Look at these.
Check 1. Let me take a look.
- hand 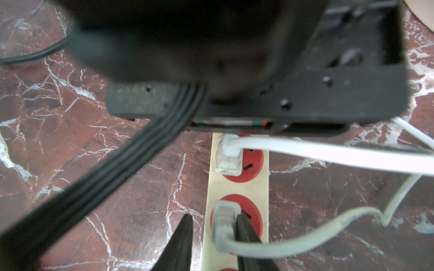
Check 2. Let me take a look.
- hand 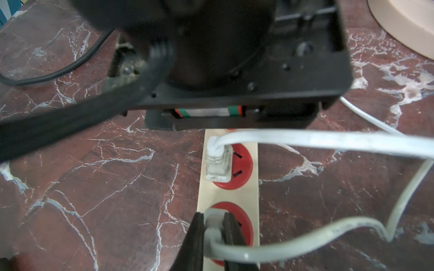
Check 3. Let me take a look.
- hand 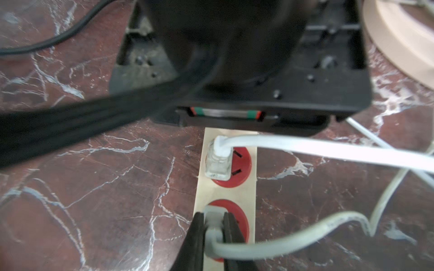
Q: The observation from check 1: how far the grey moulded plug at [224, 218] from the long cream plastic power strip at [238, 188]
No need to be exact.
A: Roughly 3 centimetres
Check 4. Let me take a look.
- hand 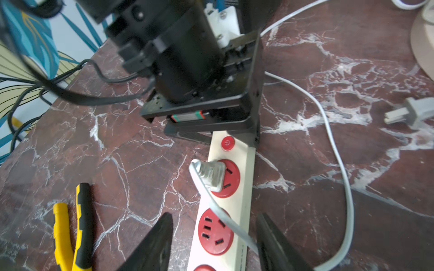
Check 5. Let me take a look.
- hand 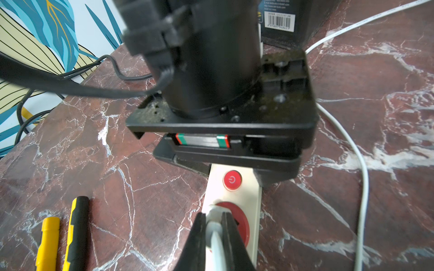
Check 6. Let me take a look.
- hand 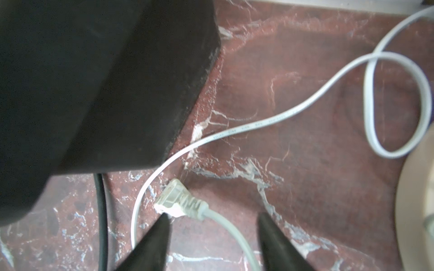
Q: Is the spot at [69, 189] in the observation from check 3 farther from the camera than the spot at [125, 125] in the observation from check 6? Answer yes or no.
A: Yes
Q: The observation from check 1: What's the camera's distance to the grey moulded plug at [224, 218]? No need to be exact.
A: Roughly 9 centimetres
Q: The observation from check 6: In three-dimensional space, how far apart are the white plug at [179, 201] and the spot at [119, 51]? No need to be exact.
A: Roughly 10 centimetres
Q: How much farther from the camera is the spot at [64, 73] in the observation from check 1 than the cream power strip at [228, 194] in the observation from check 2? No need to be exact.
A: 8 centimetres
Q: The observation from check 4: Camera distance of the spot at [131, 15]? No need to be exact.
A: Roughly 7 centimetres
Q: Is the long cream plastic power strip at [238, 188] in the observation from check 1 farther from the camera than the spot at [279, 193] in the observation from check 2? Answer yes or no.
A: No
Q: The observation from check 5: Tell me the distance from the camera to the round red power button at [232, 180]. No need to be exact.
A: Roughly 13 centimetres
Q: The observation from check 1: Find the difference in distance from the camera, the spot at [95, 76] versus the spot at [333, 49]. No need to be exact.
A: Roughly 14 centimetres
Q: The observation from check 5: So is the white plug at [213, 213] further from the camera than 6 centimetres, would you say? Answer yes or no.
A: Yes
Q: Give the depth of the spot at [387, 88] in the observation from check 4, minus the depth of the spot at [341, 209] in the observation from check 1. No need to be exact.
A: 4 centimetres
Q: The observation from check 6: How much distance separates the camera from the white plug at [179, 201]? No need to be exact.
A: Roughly 12 centimetres
